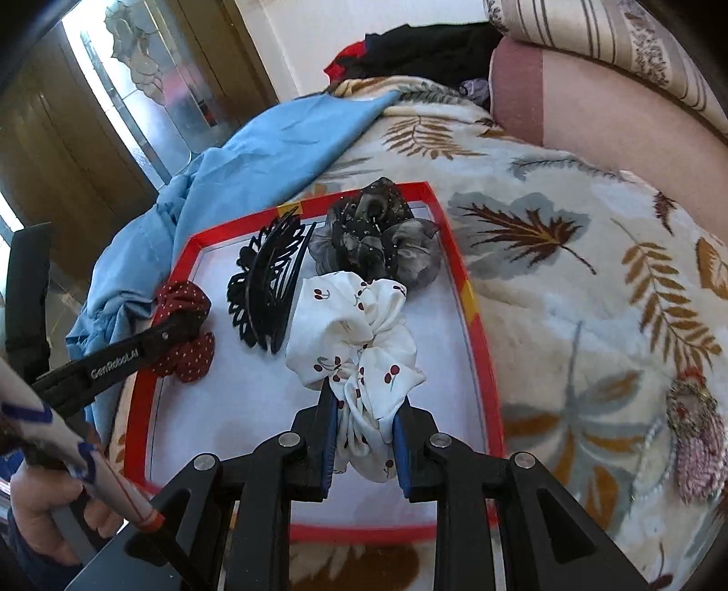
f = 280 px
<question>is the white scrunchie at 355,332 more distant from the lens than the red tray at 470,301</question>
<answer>no</answer>
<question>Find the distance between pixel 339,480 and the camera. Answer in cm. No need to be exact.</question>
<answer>14</answer>
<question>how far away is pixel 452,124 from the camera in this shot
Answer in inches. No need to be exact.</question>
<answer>14</answer>
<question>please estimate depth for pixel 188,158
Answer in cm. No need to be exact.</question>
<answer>72</answer>
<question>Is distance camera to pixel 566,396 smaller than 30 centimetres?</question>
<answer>yes</answer>
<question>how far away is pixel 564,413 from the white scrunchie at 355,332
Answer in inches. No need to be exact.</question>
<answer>6</answer>
